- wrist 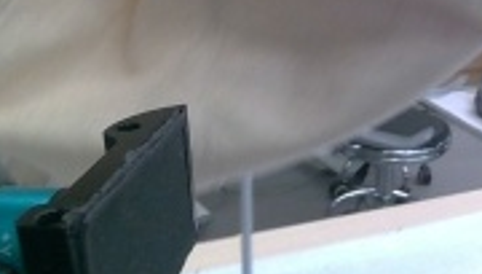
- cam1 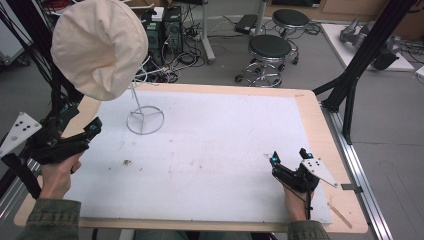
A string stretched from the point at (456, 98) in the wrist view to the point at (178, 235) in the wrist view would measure 312cm.
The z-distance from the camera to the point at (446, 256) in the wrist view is 51cm.
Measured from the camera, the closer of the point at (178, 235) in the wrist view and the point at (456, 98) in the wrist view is the point at (178, 235) in the wrist view.
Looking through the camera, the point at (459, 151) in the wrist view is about 242cm away.
